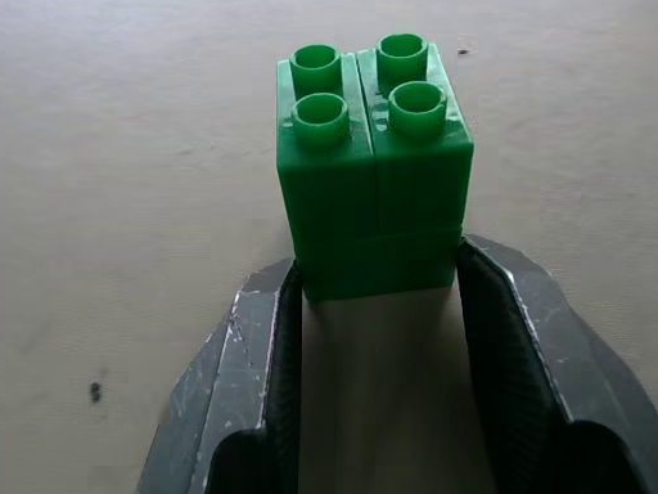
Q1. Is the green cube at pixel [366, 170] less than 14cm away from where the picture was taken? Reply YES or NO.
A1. YES

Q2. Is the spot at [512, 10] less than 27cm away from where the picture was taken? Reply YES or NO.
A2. YES

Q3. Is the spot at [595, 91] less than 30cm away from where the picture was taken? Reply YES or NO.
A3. YES

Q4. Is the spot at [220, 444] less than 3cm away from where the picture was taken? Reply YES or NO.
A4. NO

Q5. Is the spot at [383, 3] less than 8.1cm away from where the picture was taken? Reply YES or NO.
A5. NO

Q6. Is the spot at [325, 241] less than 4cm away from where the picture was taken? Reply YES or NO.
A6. NO

